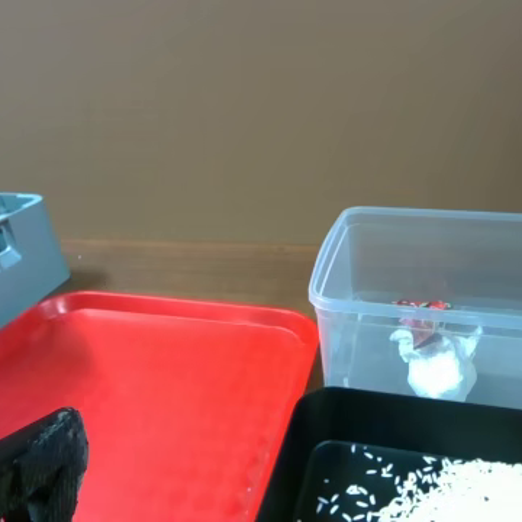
- How much left-right adjustment before the fingers are lined up with the red serving tray @ (x=179, y=371), in mm? Reply in plain English.
- Just about 115mm left.
- How far away does the red serving tray @ (x=179, y=371) sit from the point where this was shot, in mm? Reply in plain English.
- Estimated at 400mm.
